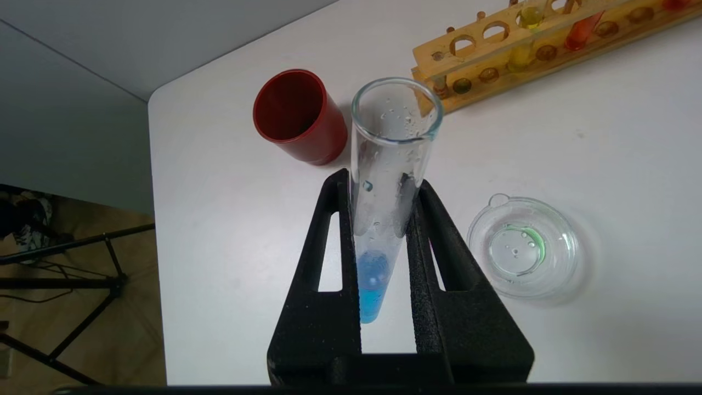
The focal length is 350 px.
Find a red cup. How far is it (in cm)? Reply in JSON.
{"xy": [298, 118], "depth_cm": 42.8}
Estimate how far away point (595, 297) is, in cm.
31.2
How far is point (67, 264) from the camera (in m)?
1.581
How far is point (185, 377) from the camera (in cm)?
42.1
